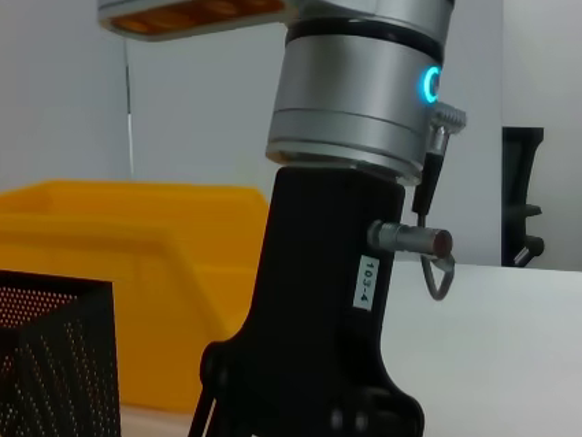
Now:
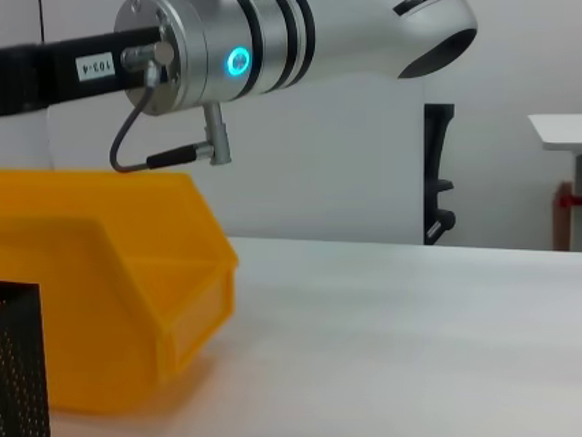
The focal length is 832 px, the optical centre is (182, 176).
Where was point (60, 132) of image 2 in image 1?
[141, 148]
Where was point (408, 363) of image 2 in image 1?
[473, 378]
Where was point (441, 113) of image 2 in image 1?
[529, 136]
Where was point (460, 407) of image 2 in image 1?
[522, 420]
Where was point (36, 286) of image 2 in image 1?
[109, 284]
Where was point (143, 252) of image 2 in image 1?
[213, 261]
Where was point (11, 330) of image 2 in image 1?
[85, 321]
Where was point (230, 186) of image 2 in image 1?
hidden
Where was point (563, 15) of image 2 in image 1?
out of view
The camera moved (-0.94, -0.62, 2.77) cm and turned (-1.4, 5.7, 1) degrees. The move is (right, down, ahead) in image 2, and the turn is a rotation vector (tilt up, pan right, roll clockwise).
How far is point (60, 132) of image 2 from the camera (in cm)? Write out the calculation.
Match in image 1: (141, 148)
Lens distortion: small
With the camera's turn undone = (141, 148) rotated by (1.4, -5.7, -1) degrees = (57, 129)
Shift in x = 57 - 60 = -3 px, too small to triangulate
Estimated depth ≈ 93.1 cm
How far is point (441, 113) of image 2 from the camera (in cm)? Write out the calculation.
Match in image 1: (529, 136)
Lens distortion: small
With the camera's turn undone = (529, 136) rotated by (1.4, -5.7, -1) degrees = (435, 112)
Shift in x = 435 - 441 = -6 px, too small to triangulate
Estimated depth ≈ 181.2 cm
